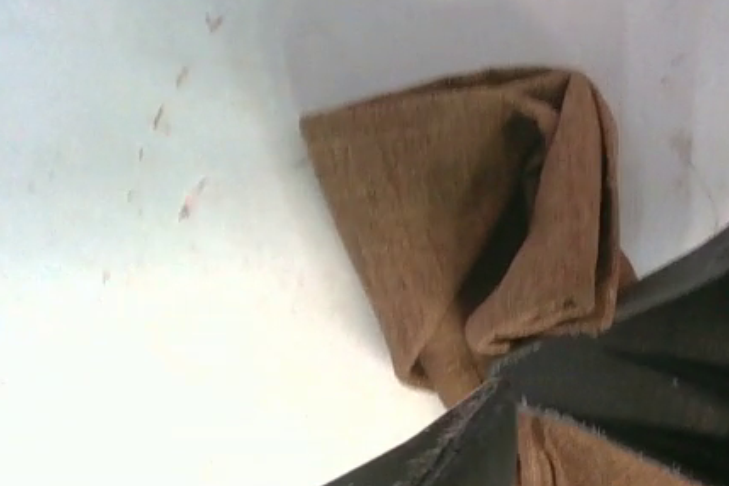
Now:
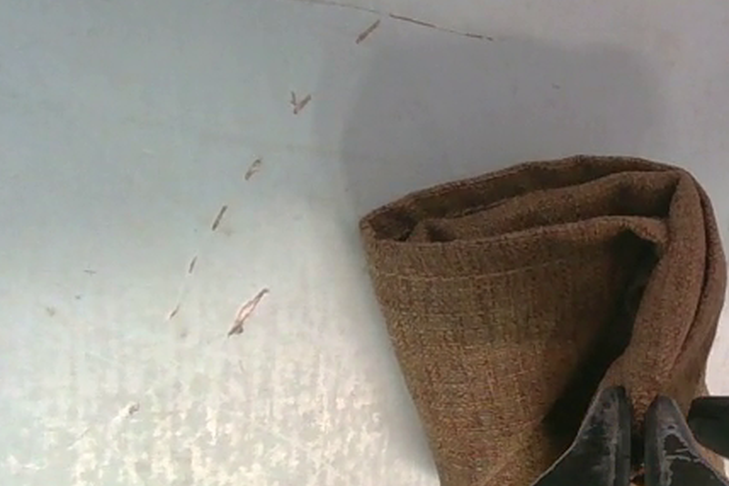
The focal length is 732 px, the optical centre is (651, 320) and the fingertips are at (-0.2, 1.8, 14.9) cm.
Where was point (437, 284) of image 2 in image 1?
[352, 149]
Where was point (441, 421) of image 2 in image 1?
[374, 285]
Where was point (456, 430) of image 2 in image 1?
[387, 294]
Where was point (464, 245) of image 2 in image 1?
[368, 109]
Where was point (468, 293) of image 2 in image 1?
[375, 154]
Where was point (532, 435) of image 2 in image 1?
[452, 298]
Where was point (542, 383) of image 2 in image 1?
[453, 244]
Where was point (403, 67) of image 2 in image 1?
out of view
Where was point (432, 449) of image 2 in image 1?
[378, 324]
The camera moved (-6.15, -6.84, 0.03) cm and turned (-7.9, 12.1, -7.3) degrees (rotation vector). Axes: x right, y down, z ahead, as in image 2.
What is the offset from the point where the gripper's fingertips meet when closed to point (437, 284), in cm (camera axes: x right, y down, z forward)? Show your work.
Match in image 1: (352, 149)
Lens distortion: small
Corrected for the turn = (352, 149) rotated by (7.9, -12.1, 7.3) degrees = (167, -45)
Disparity in y = -45 - 284 = -329 px
Pixels from centre = -45 - 320 = -365 px
Depth = (focal length · move down - pixels from centre · move ahead) / disparity = (732 · (-6.84) - (-365) · 0.03) / (-329) = (-5006.88 - (-10.95)) / (-329) = -4995.93 / (-329) = 15.2 cm
Right of the camera = (x - centre x) · depth / focal length = (437 - 651) · 15.2 / 732 = -4.4 cm
Down from the camera = (y - centre y) · depth / focal length = (284 - 320) · 15.2 / 732 = -0.7 cm
Offset = (right, down, depth) - fingertips = (-4.4, -0.7, 15.2) - (-0.2, 1.8, 14.9) = (-4.2, -2.5, 0.3) cm
Would closing now pinch that exact spot? no
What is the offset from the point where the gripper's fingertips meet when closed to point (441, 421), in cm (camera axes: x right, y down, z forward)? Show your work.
Match in image 1: (374, 285)
Lens distortion: small
Corrected for the turn = (374, 285) rotated by (7.9, -12.1, 7.3) degrees = (185, 122)
Disparity in y = 122 - 421 = -299 px
Pixels from centre = 122 - 320 = -198 px
Depth = (focal length · move down - pixels from centre · move ahead) / disparity = (732 · (-6.84) - (-198) · 0.03) / (-299) = (-5006.88 - (-5.94)) / (-299) = -5000.94 / (-299) = 16.7 cm
Right of the camera = (x - centre x) · depth / focal length = (441 - 651) · 16.7 / 732 = -4.8 cm
Down from the camera = (y - centre y) · depth / focal length = (421 - 320) · 16.7 / 732 = 2.3 cm
Offset = (right, down, depth) - fingertips = (-4.8, 2.3, 16.7) - (-0.2, 1.8, 14.9) = (-4.6, 0.5, 1.8) cm
Would closing now pinch that exact spot? maybe
